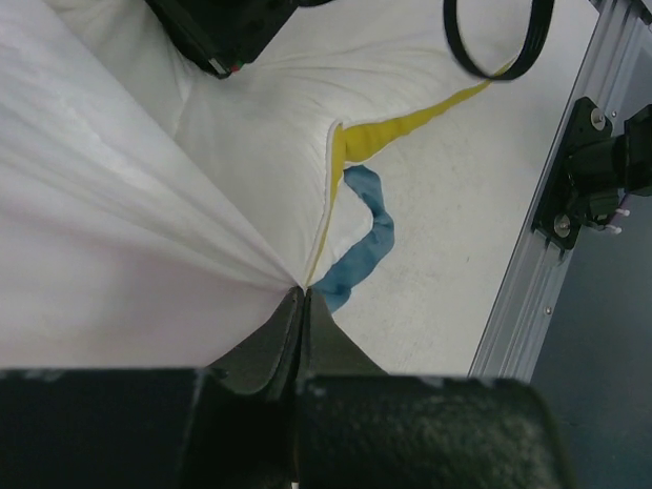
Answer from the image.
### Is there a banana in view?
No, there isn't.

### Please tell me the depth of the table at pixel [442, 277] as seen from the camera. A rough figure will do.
Around 17 inches.

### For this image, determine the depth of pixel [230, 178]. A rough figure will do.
Around 12 inches.

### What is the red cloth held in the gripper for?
The gripped cloth is white, not red; its purpose isn't shown.

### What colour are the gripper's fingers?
The gripper's fingers are black.

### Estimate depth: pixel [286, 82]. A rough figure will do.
Around 13 inches.

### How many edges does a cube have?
A cube has twelve edges.

